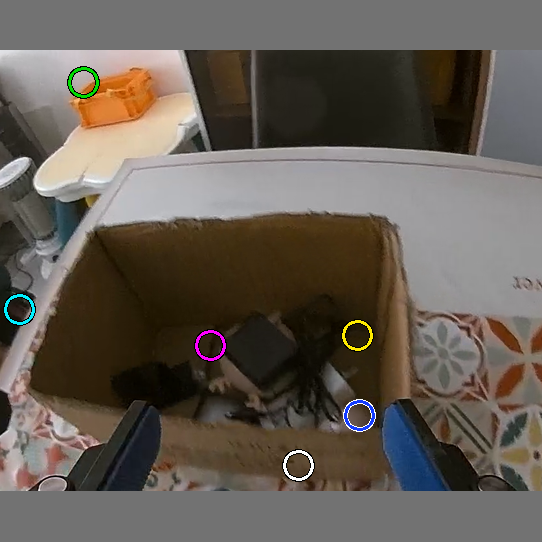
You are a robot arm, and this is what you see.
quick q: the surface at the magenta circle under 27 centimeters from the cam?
Nope.
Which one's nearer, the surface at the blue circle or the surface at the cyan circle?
surface at the blue circle
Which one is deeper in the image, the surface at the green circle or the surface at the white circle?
surface at the green circle
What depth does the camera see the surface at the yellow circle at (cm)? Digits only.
36.1
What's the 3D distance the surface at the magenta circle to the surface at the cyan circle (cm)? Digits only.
33.0
